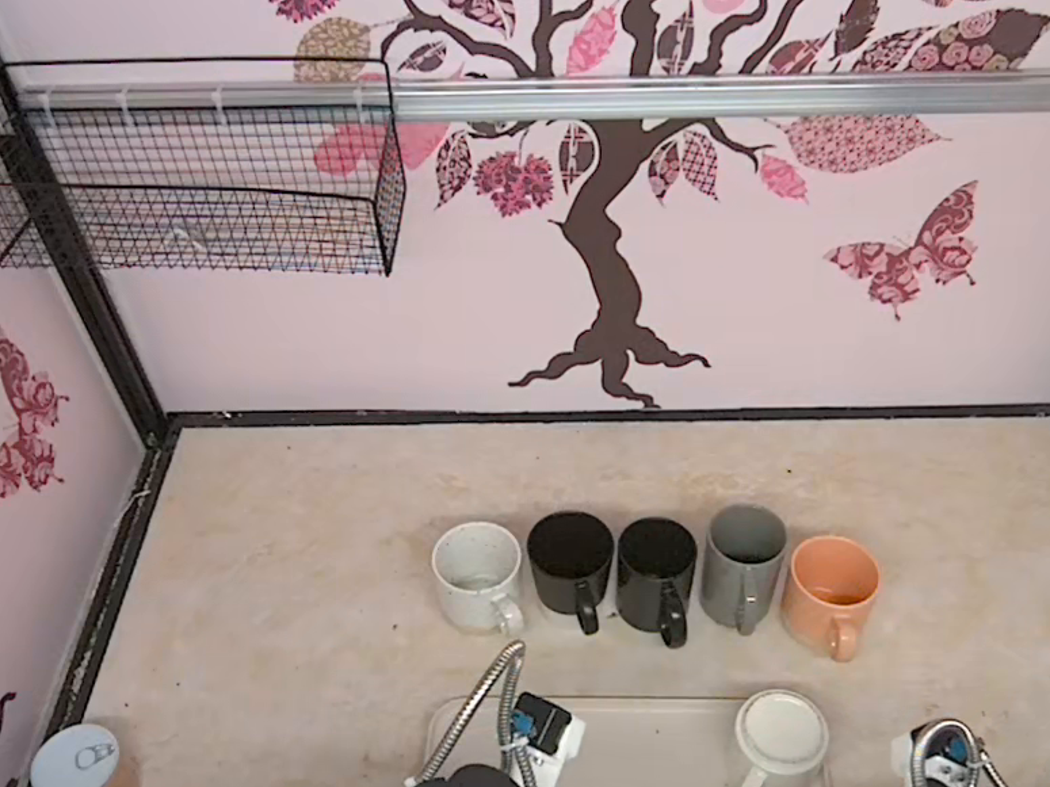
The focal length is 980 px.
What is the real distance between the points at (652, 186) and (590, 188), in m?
0.07
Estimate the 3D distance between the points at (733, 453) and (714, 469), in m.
0.03
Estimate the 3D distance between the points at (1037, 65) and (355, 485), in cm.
84.8
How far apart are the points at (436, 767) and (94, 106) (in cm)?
76.0
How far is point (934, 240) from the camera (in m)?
1.12
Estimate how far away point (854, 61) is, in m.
0.95
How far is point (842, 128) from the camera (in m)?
1.01
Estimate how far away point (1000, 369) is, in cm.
126.1
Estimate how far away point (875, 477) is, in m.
1.18
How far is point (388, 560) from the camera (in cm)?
110.7
